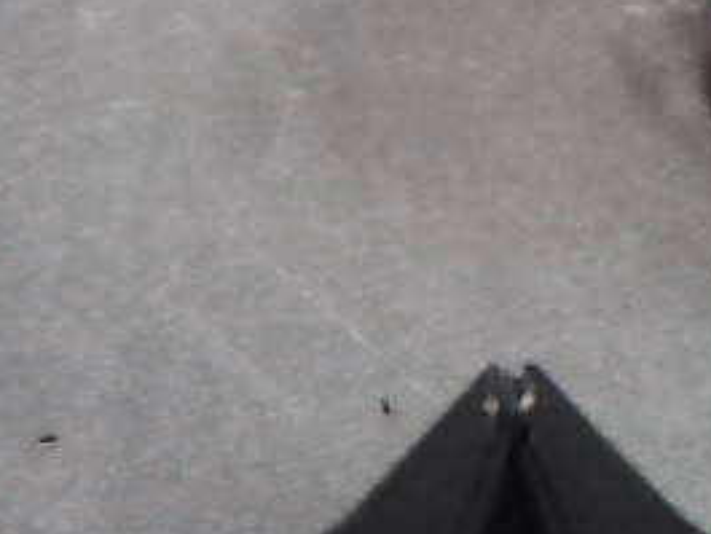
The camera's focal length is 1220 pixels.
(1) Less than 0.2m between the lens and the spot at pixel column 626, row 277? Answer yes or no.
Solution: No.
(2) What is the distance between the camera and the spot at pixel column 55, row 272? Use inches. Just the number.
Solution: 12.8
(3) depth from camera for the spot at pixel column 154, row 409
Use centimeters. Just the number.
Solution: 28.6
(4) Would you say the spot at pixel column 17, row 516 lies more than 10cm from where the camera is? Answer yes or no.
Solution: Yes.
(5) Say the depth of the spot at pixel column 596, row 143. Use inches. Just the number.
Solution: 14.0
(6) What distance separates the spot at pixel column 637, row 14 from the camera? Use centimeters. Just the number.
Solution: 41.4
